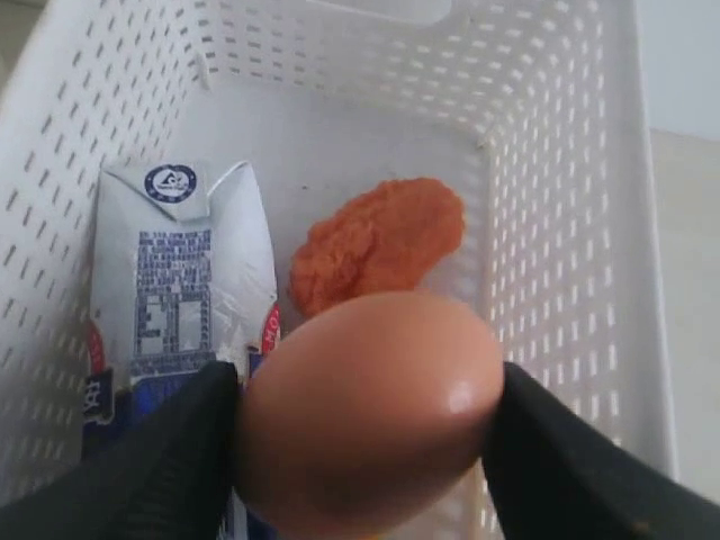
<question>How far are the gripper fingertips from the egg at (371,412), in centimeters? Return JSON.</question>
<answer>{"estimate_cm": 3.4}</answer>
